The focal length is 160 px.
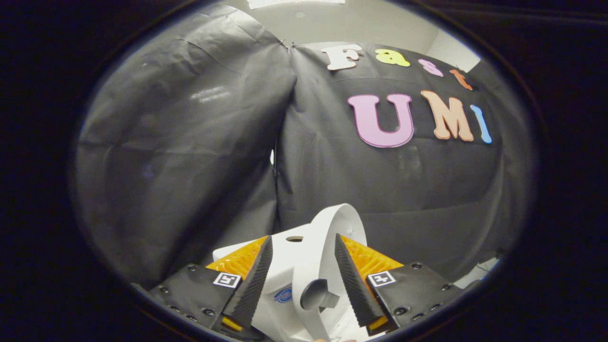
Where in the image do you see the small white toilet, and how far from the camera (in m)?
(285,266), 0.162 m

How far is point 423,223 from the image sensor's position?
51.7cm

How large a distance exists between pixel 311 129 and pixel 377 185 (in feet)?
1.29

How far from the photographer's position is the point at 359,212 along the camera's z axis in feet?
1.93

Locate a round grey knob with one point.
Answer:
(316, 294)

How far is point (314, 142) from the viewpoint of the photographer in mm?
644

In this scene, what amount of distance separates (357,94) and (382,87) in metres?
0.14

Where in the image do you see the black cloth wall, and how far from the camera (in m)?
(190,142), 0.292 m

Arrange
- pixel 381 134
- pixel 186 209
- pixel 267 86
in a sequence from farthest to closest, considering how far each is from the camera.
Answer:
pixel 381 134 → pixel 267 86 → pixel 186 209

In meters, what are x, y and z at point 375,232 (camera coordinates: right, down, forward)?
(0.280, 0.264, 0.562)

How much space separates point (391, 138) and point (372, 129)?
9.4 centimetres

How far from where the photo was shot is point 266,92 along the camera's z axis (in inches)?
19.79

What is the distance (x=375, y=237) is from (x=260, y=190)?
50.1 cm

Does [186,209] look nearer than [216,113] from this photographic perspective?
Yes

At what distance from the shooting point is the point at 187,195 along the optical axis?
275 millimetres

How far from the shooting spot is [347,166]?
2.027 feet

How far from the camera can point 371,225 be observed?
1.873 feet

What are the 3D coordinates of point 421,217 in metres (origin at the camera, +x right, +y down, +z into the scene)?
(0.497, 0.200, 0.525)

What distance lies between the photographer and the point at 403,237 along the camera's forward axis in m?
0.53

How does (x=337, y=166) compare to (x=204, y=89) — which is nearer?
(x=204, y=89)
